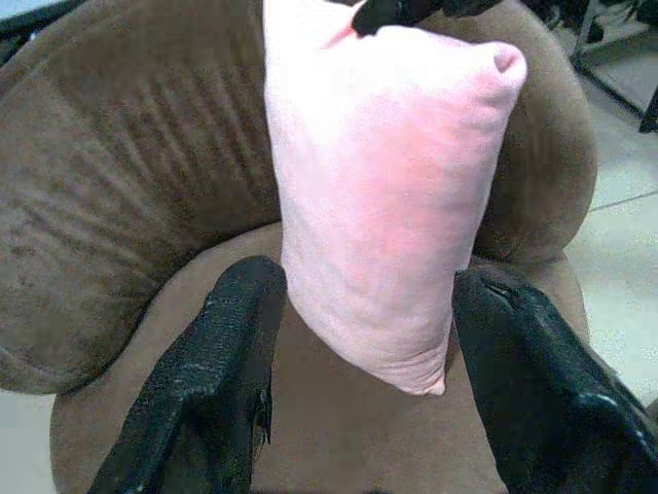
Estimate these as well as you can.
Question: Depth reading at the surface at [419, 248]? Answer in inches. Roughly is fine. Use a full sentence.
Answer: From where the picture was taken, the surface at [419, 248] is about 13 inches away.

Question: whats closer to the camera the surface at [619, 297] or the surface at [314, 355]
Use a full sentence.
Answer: The nearer to the camera, of the surface at [619, 297] and the surface at [314, 355], is the surface at [314, 355].

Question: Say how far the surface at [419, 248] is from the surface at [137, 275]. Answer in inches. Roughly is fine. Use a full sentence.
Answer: Going straight from the surface at [419, 248] to the surface at [137, 275] covers 20 inches.

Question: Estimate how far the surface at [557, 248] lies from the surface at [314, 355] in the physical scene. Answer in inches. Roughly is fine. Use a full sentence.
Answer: Measured in 3D, the distance from the surface at [314, 355] to the surface at [557, 248] is 14 inches.

